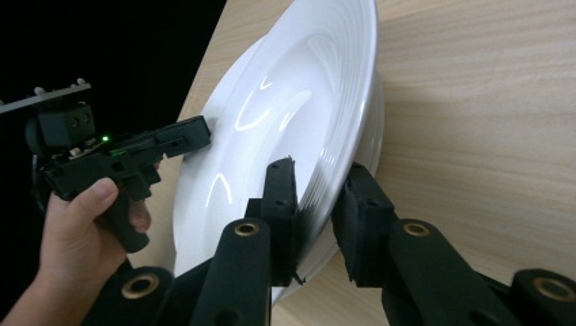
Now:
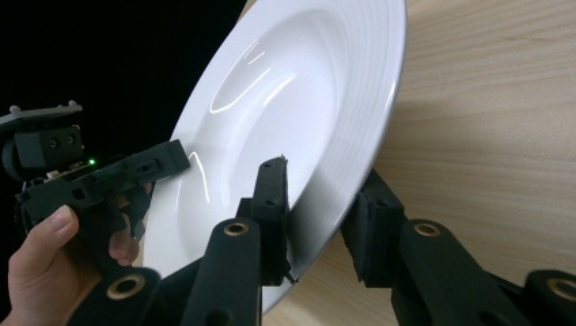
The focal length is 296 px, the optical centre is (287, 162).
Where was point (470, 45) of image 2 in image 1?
[523, 27]
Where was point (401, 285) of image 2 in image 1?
on the gripper
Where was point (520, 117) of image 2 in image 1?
out of view
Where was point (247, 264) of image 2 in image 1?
on the gripper
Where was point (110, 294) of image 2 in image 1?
on the gripper
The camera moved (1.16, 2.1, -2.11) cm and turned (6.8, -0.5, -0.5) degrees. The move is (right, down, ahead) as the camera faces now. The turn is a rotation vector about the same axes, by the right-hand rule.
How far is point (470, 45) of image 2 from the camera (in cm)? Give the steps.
In image 1: (523, 27)
Lens distortion: small
Corrected for the turn = (523, 27) rotated by (-6.8, 0.5, 0.5) degrees = (518, 69)
Disparity in x = 518 - 470 = 48 px
Pixels from centre = 518 - 287 = 231 px
Depth = (focal length × move right - pixels from centre × move ahead) / disparity = (296 × 1.16 - 231 × (-2.11)) / 48 = (343.36 - (-487.41)) / 48 = 830.77 / 48 = 17.3 cm
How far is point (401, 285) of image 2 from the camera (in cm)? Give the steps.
In image 1: it moves with the camera, so can't triangulate
Depth by eye ≈ 7.4 cm
